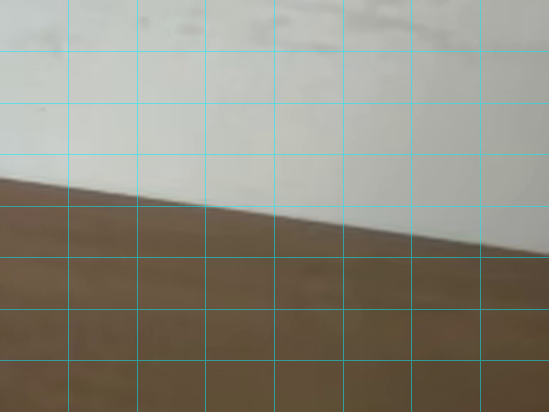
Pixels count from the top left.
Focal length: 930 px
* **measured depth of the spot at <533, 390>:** 52 centimetres
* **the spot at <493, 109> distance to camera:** 66 centimetres
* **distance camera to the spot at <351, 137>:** 65 centimetres
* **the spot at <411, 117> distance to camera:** 65 centimetres
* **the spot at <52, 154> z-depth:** 63 centimetres
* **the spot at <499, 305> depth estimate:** 60 centimetres
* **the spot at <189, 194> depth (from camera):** 65 centimetres
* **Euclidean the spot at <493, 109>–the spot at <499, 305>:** 13 centimetres
